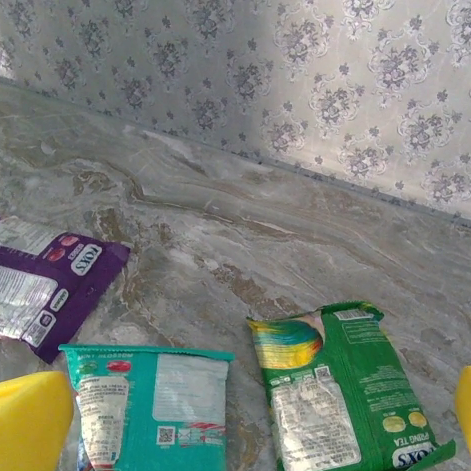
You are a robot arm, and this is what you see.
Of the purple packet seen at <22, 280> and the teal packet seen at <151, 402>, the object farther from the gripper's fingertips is the purple packet.
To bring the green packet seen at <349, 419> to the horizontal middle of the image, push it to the left.
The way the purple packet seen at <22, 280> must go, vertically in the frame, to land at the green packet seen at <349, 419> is down.
